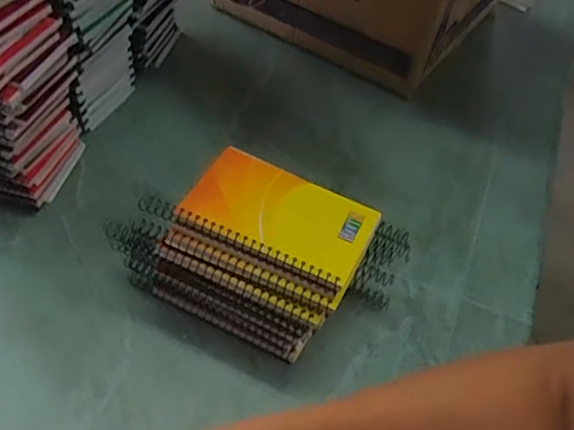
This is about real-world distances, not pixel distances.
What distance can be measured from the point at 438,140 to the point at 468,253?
0.148m

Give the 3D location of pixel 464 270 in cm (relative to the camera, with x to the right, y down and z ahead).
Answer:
(15.9, 4.9, 54.4)

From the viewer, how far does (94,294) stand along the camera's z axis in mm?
497

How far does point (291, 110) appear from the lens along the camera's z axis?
66.7 cm

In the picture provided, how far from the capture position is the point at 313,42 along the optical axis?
721mm

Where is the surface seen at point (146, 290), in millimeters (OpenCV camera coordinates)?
(-114, 61, 499)

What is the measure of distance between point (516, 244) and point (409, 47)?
0.238 meters

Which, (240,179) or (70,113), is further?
(70,113)

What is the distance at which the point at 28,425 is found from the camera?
0.421m

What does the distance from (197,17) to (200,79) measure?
106 mm

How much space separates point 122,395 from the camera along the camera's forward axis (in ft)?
1.450

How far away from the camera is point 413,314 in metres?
0.511

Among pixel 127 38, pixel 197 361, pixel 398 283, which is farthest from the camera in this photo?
pixel 127 38

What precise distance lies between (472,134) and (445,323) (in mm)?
252

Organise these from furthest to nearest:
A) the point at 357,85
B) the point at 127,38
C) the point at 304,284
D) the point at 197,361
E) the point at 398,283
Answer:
the point at 357,85, the point at 127,38, the point at 398,283, the point at 197,361, the point at 304,284

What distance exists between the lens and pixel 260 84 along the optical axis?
686 millimetres

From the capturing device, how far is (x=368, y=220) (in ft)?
1.470

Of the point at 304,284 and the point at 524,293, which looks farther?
the point at 524,293

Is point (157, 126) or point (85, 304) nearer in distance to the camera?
point (85, 304)

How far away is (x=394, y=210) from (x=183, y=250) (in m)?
0.234

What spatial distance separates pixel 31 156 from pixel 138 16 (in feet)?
0.679

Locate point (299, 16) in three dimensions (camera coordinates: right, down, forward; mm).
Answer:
(15, -233, 721)

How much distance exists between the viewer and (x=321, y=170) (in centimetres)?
61.7
